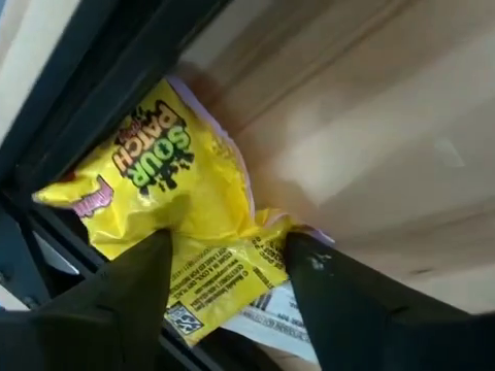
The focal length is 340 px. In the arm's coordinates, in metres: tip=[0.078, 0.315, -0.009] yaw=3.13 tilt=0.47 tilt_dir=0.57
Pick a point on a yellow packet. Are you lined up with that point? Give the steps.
Yellow packet: pixel (160, 179)
Spot straight below the gripper: (236, 246)
Offset right in the picture ≈ -0.015 m
Offset up in the picture ≈ 0.033 m
Picture right, in the arm's axes = (cos(yaw), sin(yaw)) = (cos(3.13), sin(3.13)) = (-1.000, 0.012)
Picture up, in the arm's axes = (-sin(yaw), cos(yaw)) = (-0.012, -1.000)
Move = offset right × picture right + offset up × picture up = -0.015 × (-1.000, 0.012) + 0.033 × (-0.012, -1.000) = (0.015, -0.033) m
Goal = tip + move = (0.078, 0.315) + (0.015, -0.033) = (0.093, 0.282) m
Distance to move = √(0.015² + (-0.033)²) = 0.036 m
Lined up (within 0.02 m)? 0.036 ≥ 0.02, so no
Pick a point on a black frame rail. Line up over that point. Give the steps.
Black frame rail: pixel (126, 37)
Spot straight below the gripper: (236, 246)
Offset right in the picture ≈ -0.022 m
Offset up in the picture ≈ 0.065 m
Picture right, in the arm's axes = (cos(yaw), sin(yaw)) = (cos(3.13), sin(3.13)) = (-1.000, 0.012)
Picture up, in the arm's axes = (-sin(yaw), cos(yaw)) = (-0.012, -1.000)
Move = offset right × picture right + offset up × picture up = -0.022 × (-1.000, 0.012) + 0.065 × (-0.012, -1.000) = (0.021, -0.065) m
Goal = tip + move = (0.078, 0.315) + (0.021, -0.065) = (0.099, 0.250) m
Distance to move = √(0.021² + (-0.065)²) = 0.068 m
Lined up already (within 0.02 m)? 0.068 ≥ 0.02, so no
